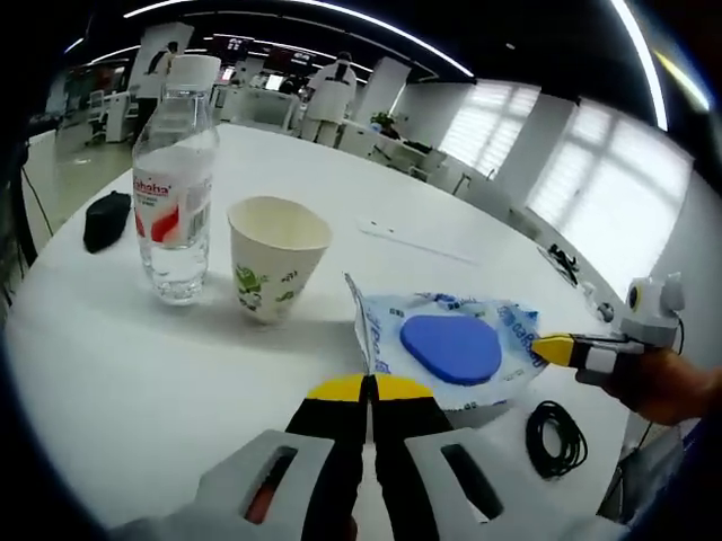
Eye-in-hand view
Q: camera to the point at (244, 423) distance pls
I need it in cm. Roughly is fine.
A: 11 centimetres
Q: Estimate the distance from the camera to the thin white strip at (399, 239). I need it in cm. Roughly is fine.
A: 40 centimetres
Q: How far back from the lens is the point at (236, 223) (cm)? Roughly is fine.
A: 14 centimetres
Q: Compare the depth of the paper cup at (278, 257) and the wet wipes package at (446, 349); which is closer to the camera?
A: The paper cup
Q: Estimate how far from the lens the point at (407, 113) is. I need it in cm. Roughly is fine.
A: 543 centimetres
